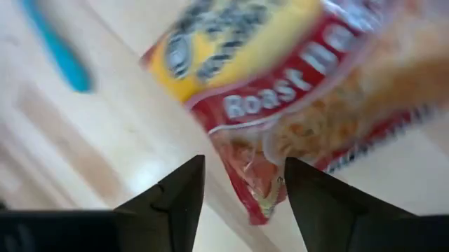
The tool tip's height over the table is 0.036 meters.
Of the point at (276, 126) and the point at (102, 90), the point at (102, 90) is lower.
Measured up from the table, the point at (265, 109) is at 0.041 meters.
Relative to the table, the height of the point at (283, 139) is 0.037 meters.
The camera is 0.131 meters above the table.
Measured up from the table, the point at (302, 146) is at 0.034 meters.
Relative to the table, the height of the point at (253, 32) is 0.042 meters.
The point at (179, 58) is 0.037 meters above the table.
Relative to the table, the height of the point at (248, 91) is 0.042 meters.
